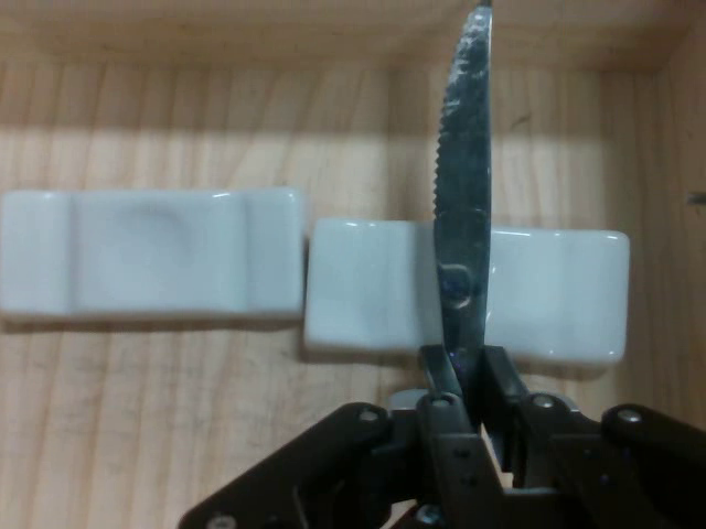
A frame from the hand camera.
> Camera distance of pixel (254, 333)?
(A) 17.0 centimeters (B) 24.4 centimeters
B
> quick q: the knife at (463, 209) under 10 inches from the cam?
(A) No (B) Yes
B
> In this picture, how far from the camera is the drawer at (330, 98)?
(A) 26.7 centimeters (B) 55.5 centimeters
A
